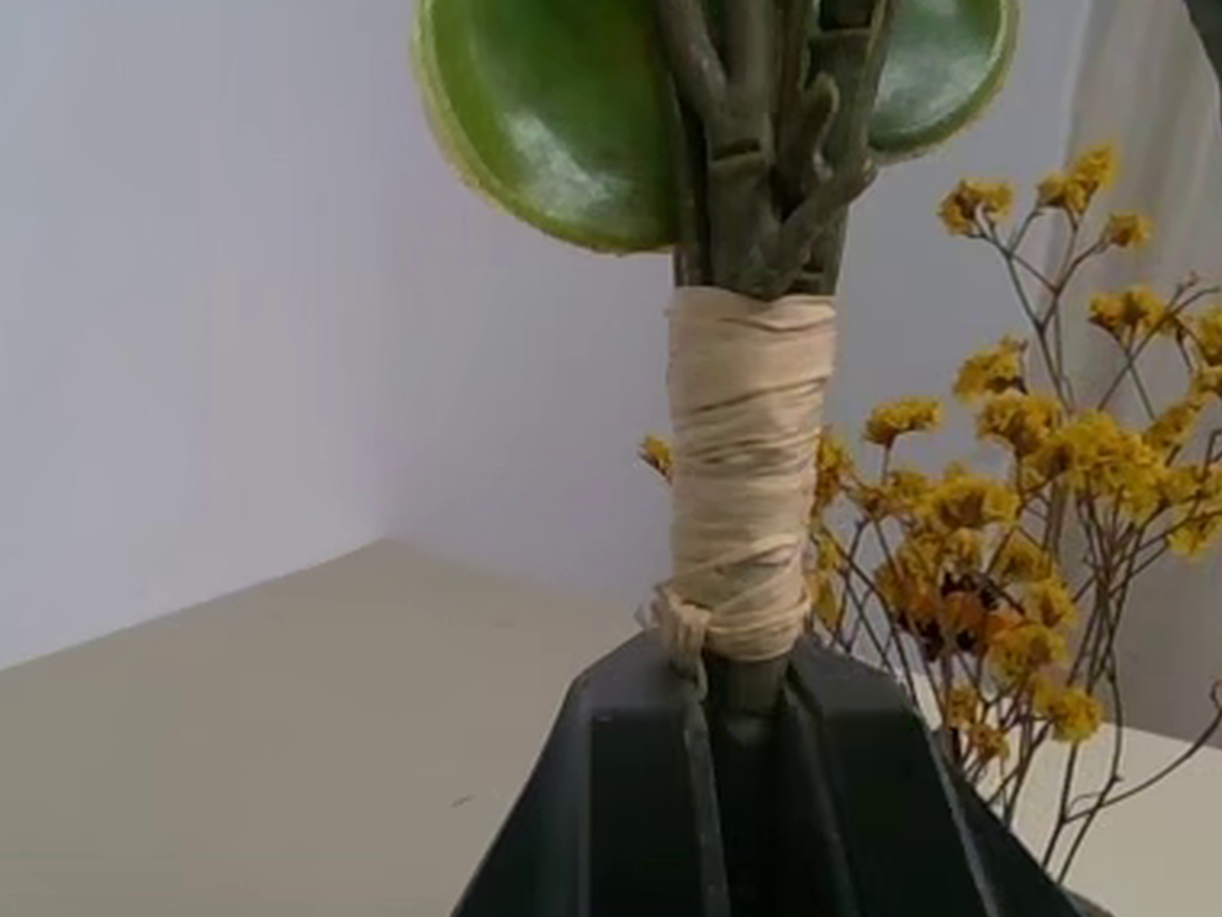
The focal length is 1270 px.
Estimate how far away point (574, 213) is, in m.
0.09
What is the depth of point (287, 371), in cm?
83.6
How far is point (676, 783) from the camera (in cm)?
7.3
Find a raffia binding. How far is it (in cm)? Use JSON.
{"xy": [747, 468], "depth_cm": 8.7}
